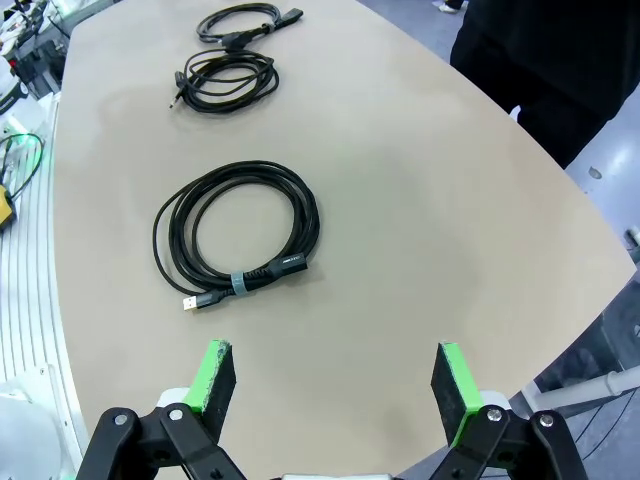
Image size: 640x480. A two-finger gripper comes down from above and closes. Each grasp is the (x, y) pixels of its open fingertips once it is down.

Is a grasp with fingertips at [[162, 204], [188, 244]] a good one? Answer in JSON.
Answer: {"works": false, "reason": "finger_hits_object"}

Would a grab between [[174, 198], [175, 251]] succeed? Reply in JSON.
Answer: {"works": false, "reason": "finger_hits_object"}

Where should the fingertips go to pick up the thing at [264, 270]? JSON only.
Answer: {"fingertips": [[221, 255], [236, 311]]}

